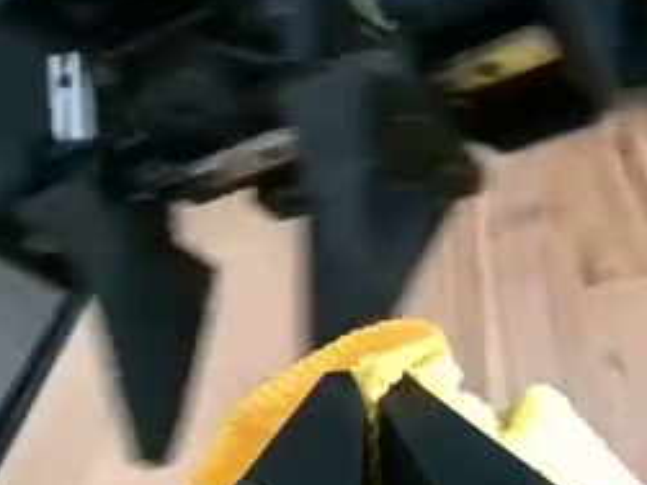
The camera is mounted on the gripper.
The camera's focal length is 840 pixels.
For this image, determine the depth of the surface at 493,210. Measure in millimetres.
~440 millimetres
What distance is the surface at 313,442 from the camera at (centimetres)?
~8.2 centimetres
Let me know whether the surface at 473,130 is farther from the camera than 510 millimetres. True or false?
false
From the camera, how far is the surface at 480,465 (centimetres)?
~7.7 centimetres
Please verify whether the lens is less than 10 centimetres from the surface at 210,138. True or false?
false
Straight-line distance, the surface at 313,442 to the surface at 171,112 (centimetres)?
~14.7 centimetres
